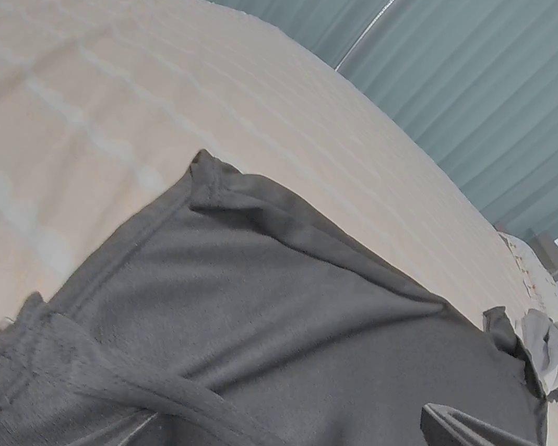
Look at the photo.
Q1. I want the one farther from the camera, the point at (329, 419) or the point at (162, 160).
A1. Probably the point at (162, 160).

Q2. the depth at the point at (175, 382)?
A2. Around 83 millimeters.

Q3. From where the camera sits, does the point at (141, 387) lie nearer than the point at (438, 118)? Answer yes or no.
A3. Yes

Q4. What's the camera's distance to the point at (92, 200)?
A4. 135 millimeters or so.

Q5. Depth estimate for the point at (543, 272), please.
A5. Close to 895 millimeters.

Q6. Q: distance between the point at (543, 272) and the point at (141, 387)?
A6. roughly 1506 millimeters

Q7. distance from the point at (438, 118) to the point at (162, 160)?
A7. It's about 1611 millimeters.

